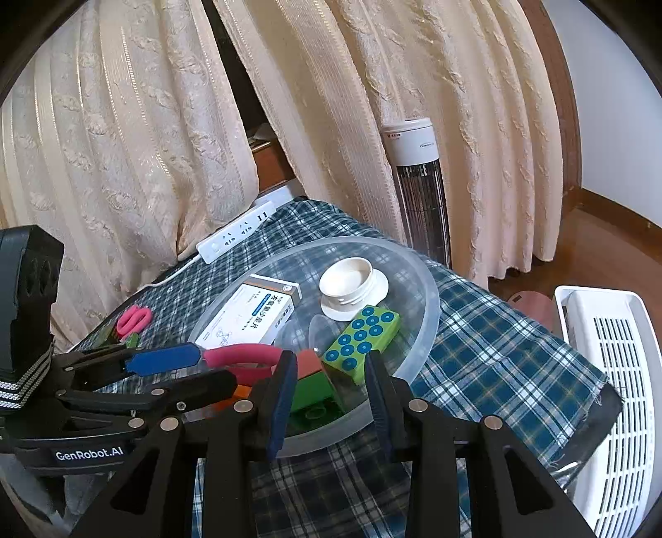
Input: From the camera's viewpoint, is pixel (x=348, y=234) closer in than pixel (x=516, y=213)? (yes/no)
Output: yes
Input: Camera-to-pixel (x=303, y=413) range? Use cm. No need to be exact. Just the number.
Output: 14
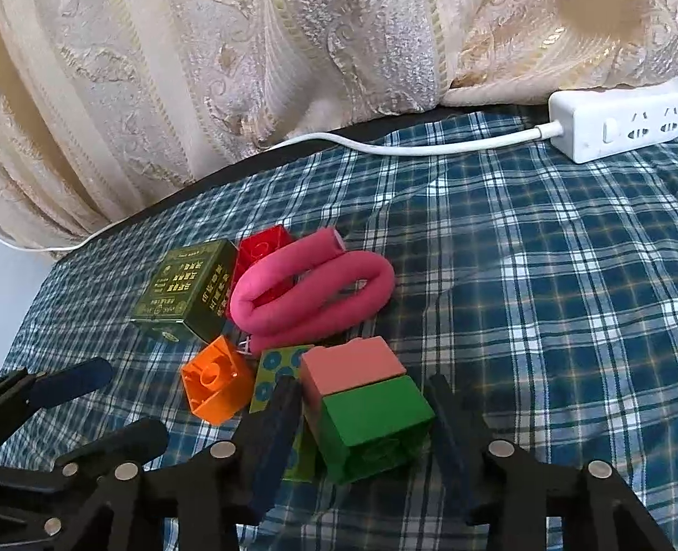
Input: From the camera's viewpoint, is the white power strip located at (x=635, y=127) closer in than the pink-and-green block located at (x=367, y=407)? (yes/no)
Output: no
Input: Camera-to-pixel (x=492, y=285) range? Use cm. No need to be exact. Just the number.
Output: 15
